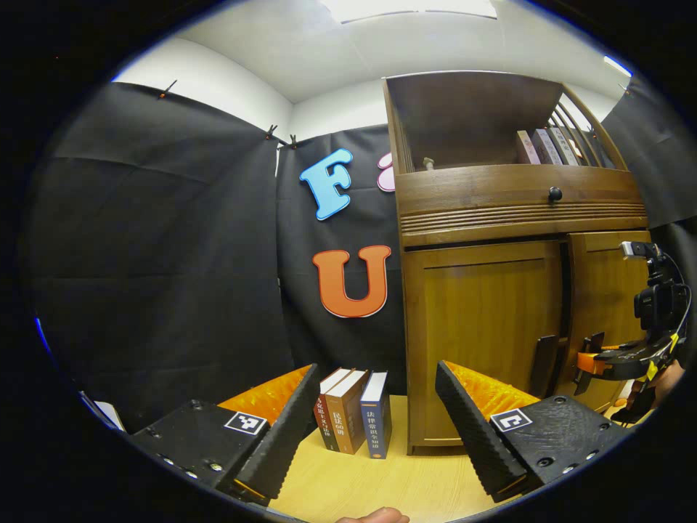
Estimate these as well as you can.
What is the depth value of the point at (378, 99) in m?

1.228

So how far away from us is the point at (215, 223) in this picture in m?

0.646

Determine the distance from the point at (422, 187) to the point at (378, 99). [m]

1.435

Check whether the point at (349, 135) lies at a greater depth than the point at (469, 164).

Yes

Report the depth value at the point at (291, 109). [m]

1.493

So how far away from us is the point at (481, 259) in this picture in m?

0.310

Is the camera more than 0.5 meters away from the point at (422, 187)?

No

